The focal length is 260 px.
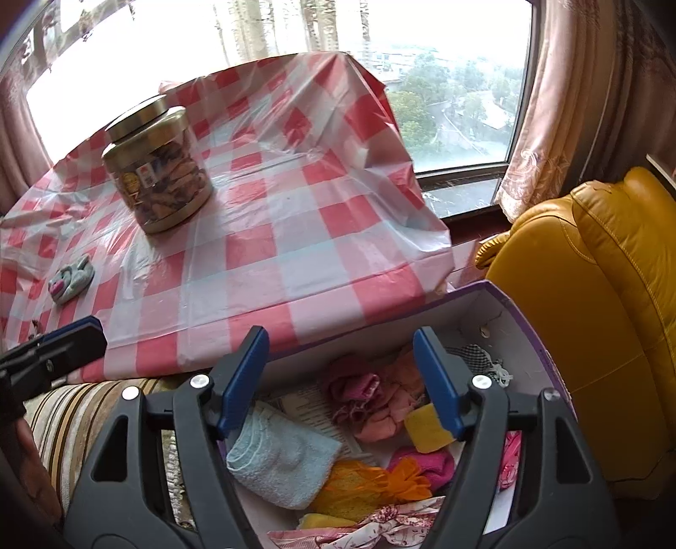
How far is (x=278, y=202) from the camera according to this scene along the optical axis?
0.312m

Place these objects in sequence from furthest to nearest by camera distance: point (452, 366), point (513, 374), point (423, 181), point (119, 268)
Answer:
point (423, 181)
point (119, 268)
point (513, 374)
point (452, 366)

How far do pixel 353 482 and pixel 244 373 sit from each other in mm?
207

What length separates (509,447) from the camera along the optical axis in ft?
0.624

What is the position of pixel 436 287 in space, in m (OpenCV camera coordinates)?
(0.084, 0.021, 0.220)

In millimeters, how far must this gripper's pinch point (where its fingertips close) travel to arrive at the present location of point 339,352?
139

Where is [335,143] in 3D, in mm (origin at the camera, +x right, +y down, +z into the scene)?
(-8, -168, 337)

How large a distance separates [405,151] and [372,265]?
151 mm

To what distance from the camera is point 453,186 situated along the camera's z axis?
3.799 ft

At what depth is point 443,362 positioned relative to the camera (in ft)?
0.295

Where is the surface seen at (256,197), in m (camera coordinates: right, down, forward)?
(-0.112, -0.088, 0.325)

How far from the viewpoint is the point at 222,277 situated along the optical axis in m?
0.241

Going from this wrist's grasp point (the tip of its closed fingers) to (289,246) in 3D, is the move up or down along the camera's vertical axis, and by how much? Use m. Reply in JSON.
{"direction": "up", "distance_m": 0.054}

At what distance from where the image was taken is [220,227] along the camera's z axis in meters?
0.292

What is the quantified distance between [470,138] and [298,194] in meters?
1.190

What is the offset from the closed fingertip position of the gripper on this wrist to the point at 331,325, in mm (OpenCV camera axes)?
(-9, 13, 76)

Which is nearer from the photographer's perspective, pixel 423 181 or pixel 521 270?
pixel 521 270

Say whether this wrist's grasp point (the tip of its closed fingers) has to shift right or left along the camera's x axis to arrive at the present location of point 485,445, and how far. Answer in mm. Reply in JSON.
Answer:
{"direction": "right", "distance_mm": 37}

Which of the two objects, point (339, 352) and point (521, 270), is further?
point (521, 270)

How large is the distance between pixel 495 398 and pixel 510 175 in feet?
3.759

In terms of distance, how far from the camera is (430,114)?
3.146 ft

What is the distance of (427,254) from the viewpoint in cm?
23.7

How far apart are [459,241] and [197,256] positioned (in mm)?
1057

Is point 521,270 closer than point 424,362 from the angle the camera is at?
No

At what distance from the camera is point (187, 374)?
0.196 meters

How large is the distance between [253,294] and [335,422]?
160 millimetres

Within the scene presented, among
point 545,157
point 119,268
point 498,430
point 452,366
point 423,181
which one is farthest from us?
point 423,181
